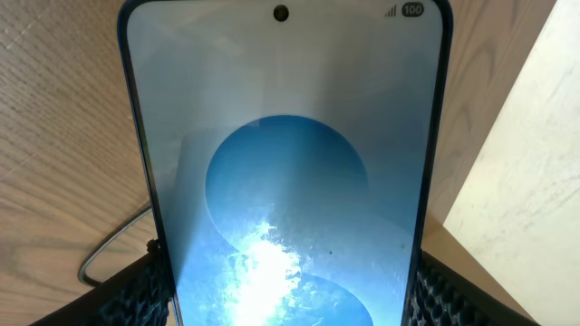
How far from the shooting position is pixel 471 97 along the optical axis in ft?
1.316

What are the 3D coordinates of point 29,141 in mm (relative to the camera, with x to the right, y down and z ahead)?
(-151, -13, 167)

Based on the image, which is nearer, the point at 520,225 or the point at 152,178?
the point at 152,178

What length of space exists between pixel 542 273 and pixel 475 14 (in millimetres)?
670

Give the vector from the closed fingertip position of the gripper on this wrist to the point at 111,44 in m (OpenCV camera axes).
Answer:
(-0.094, -0.096, 0.057)

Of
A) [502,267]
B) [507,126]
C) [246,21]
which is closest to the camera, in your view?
[246,21]

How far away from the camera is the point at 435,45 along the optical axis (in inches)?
2.56

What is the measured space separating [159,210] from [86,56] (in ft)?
0.390

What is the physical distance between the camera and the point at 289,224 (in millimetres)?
81

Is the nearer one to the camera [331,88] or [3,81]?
[331,88]

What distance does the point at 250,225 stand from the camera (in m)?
0.082

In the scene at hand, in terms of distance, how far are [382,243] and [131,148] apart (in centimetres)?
18.5

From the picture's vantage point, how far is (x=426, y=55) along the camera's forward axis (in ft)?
0.216

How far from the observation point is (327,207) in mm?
79

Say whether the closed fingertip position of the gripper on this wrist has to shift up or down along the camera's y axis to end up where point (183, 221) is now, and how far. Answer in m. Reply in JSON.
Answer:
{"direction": "up", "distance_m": 0.017}

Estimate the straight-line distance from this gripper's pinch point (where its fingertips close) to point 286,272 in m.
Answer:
0.008

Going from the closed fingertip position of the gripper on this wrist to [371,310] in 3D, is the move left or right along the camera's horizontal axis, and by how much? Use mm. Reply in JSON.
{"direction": "right", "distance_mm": 26}

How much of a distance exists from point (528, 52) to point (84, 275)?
0.586 m

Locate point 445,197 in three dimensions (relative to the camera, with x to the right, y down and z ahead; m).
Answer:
(0.388, 0.087, 0.744)

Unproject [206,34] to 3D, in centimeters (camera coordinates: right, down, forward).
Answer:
(-1.9, -2.9, 6.6)

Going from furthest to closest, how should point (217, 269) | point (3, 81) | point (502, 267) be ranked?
point (502, 267), point (3, 81), point (217, 269)

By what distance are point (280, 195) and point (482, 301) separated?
0.052 m

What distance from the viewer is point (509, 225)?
0.666 meters

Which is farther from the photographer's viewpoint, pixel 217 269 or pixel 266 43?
pixel 217 269

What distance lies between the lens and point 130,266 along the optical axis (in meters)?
0.079

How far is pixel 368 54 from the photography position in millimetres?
66

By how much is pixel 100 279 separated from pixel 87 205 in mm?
117
